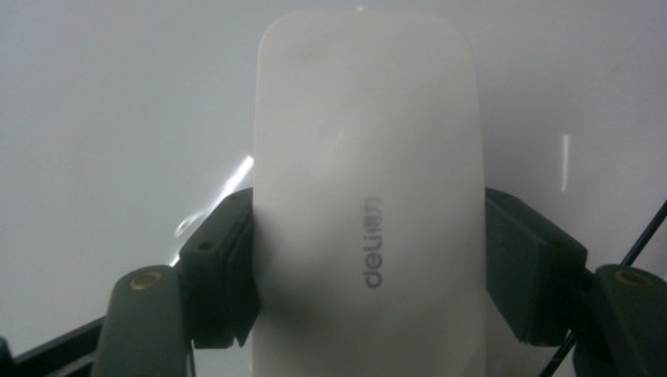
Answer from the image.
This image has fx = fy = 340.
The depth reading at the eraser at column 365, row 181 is 88 mm.
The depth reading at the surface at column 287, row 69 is 93 mm.
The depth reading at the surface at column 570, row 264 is 67 mm.
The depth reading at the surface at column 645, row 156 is 122 mm.
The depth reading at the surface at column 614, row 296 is 58 mm.
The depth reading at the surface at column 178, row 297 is 62 mm.
